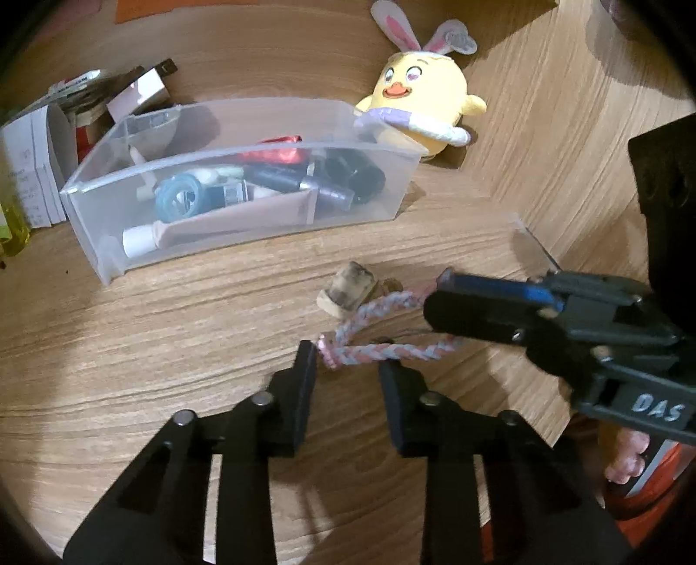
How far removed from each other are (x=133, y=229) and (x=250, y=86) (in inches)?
11.98

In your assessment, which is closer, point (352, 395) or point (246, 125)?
point (352, 395)

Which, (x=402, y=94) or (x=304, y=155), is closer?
(x=304, y=155)

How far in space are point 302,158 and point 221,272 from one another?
3.56 inches

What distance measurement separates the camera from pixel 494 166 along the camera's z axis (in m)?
0.335

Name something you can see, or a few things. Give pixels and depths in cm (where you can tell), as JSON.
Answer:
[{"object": "wooden desk", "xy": [131, 348], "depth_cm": 11.2}, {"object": "smooth yellow plush chick", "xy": [422, 104], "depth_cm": 28.5}, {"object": "scuffed little block", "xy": [348, 291], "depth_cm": 16.0}, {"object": "clear plastic bin", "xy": [244, 204]}]

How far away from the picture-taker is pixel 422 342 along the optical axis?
15.7cm

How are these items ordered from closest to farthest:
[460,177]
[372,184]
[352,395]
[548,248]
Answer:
[352,395], [372,184], [548,248], [460,177]

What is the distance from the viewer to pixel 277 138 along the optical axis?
208 mm

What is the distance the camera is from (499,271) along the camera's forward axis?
0.748 ft

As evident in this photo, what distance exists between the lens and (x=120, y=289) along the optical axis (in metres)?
0.133

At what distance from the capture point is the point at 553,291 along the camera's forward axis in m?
0.098

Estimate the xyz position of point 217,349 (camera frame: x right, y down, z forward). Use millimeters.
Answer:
(-70, 37, 128)

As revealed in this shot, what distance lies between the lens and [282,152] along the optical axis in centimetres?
14.1

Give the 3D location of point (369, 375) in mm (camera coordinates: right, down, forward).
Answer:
(12, 51, 137)

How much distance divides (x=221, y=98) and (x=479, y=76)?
395mm

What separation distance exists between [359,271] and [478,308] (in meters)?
0.094

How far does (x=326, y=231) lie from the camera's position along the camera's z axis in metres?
0.212
